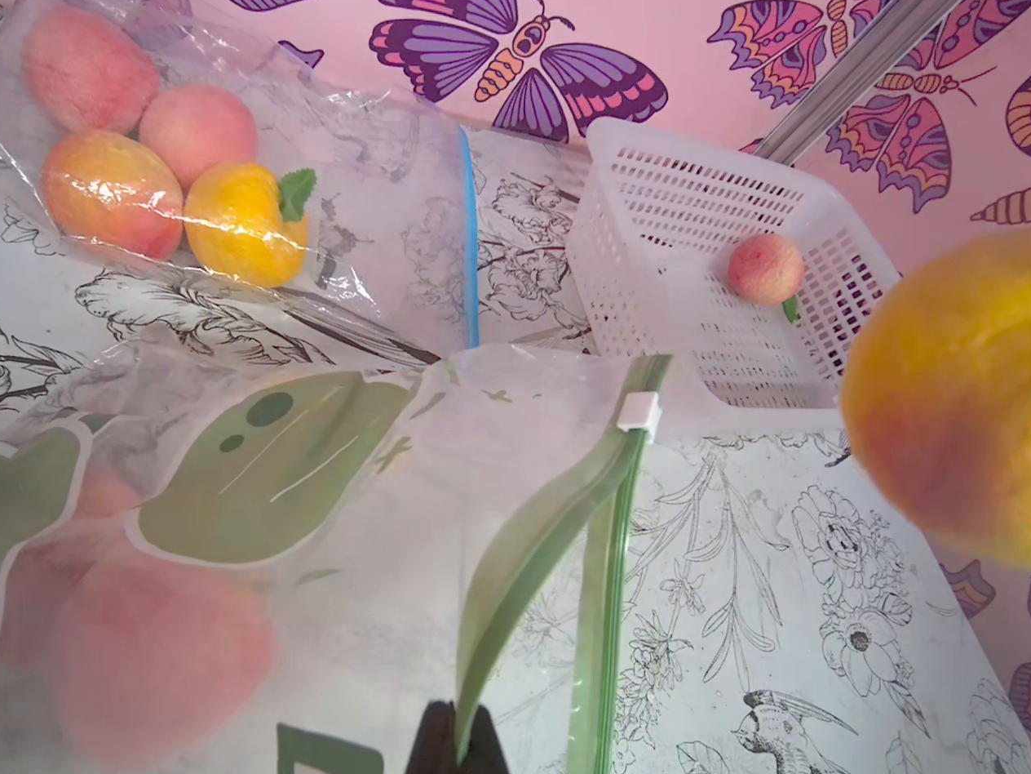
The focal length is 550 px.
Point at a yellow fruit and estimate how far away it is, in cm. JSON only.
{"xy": [243, 242], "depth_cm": 32.1}
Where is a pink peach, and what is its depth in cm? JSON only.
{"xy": [90, 75], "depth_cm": 31.2}
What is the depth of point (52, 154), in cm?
29.1
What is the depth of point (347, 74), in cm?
51.5
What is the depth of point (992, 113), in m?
0.54
